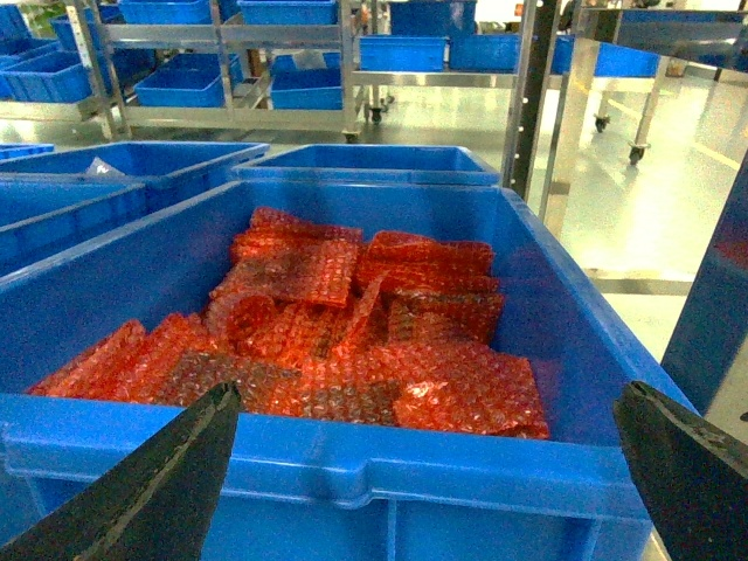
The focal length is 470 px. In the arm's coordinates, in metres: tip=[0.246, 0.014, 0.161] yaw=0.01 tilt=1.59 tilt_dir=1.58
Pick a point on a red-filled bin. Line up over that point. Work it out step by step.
Red-filled bin: at (352, 339)
Where the gripper would land: below the image
Offset right in the image ≈ -0.034 m
Offset up in the image ≈ 0.217 m
Image right, in the arm's axes = (cos(yaw), sin(yaw)) = (cos(0.01), sin(0.01)) = (1.000, 0.010)
Image up, in the arm's axes = (-sin(yaw), cos(yaw)) = (-0.010, 1.000)
Move = offset right × image right + offset up × image up = -0.034 × (1.000, 0.010) + 0.217 × (-0.010, 1.000) = (-0.036, 0.217) m
Target = tip + move = (0.246, 0.014) + (-0.036, 0.217) = (0.210, 0.231) m
Distance to move = √((-0.036)² + 0.217²) = 0.220 m
Lined up already (within 0.02 m)? 0.220 ≥ 0.02, so no
